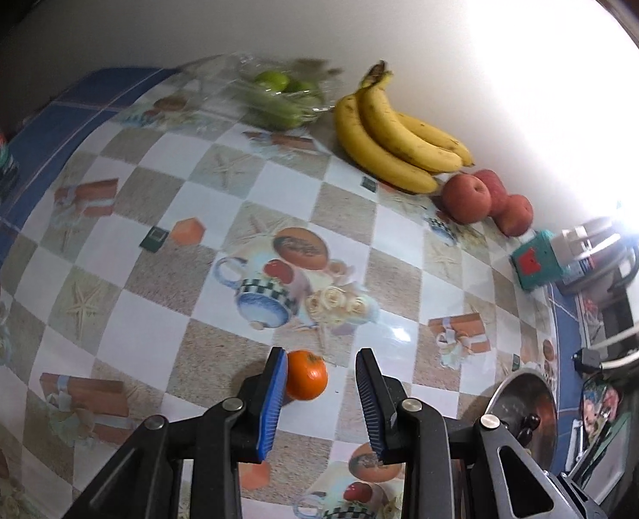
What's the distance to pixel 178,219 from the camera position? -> 21.5 cm.
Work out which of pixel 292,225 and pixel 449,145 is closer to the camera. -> Pixel 292,225.
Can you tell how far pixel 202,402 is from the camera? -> 15.6 cm.
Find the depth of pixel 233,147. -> 27.3 cm.
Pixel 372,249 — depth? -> 26.6 cm.
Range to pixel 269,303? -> 20.8 cm.
